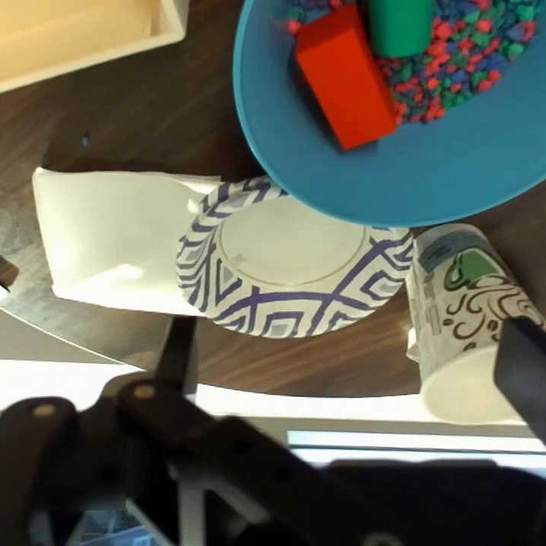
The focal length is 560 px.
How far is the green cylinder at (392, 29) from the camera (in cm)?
26.2
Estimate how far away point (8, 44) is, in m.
0.274
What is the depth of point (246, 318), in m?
0.397
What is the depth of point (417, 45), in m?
0.272
